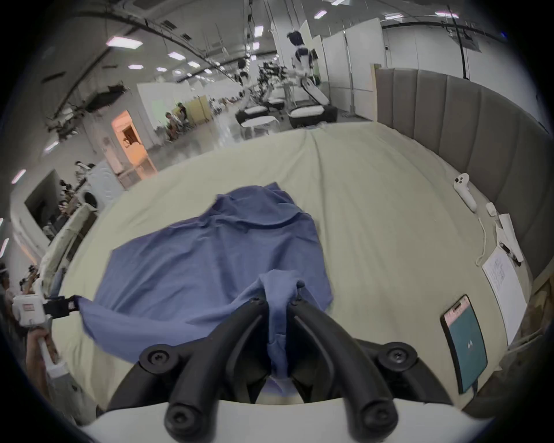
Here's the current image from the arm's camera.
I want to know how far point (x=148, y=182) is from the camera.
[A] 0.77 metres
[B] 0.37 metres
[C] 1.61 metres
A
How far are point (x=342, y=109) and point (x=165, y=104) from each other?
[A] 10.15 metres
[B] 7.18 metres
B
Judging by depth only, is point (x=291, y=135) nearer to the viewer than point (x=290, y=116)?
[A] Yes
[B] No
A
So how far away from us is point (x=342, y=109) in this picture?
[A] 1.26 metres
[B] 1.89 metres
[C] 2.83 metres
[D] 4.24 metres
C
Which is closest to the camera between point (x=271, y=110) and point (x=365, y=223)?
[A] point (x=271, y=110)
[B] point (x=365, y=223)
B
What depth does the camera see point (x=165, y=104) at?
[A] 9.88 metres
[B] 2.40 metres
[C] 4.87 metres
C
